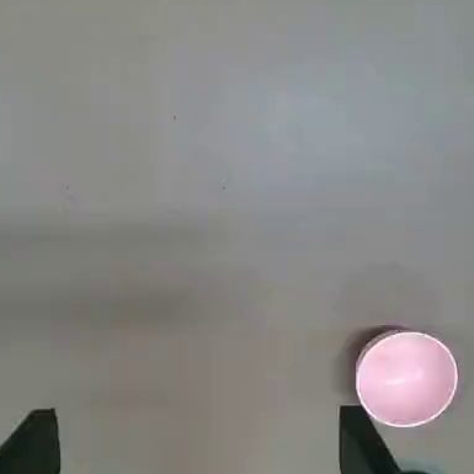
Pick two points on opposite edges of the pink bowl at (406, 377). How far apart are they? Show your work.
True span ≈ 12.4 cm
Edges: (406, 331), (406, 426)
Span in the image = 426 - 331 = 95 px
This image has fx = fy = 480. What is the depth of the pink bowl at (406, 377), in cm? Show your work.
Distance = focal length · true span / span in the image = 480 · 12.4 / 95 = 62.7 cm
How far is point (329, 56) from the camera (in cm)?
55.7
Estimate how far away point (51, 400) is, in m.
0.63
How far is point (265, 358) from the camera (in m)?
0.62
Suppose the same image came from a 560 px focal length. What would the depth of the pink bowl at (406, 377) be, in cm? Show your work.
Distance = focal length · true span / span in the image = 560 · 12.4 / 95 = 73.1 cm
